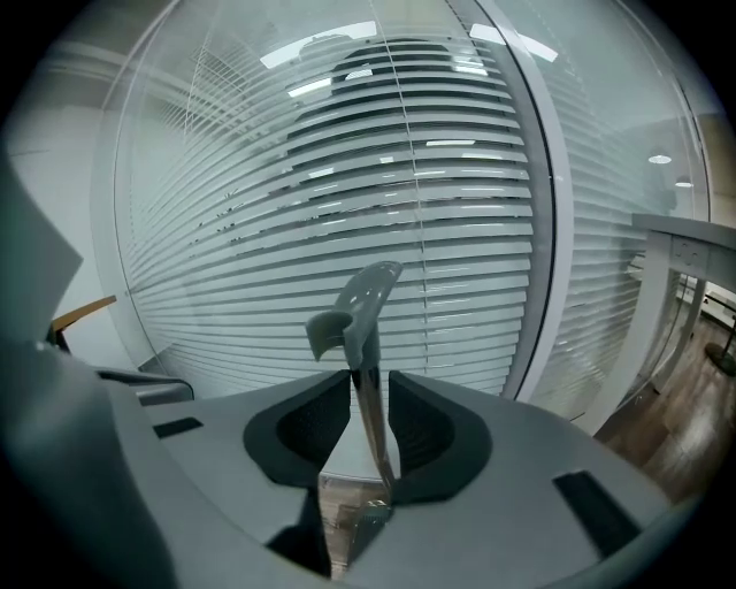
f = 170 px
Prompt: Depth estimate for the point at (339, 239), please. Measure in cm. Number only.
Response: 21.6

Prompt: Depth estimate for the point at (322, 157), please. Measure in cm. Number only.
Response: 18.2

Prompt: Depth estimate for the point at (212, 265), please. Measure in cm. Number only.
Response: 26.3

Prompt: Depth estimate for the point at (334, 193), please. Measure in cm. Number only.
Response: 20.2

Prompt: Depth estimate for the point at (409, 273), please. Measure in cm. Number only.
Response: 22.2

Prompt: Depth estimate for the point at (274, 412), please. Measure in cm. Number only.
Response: 5.4

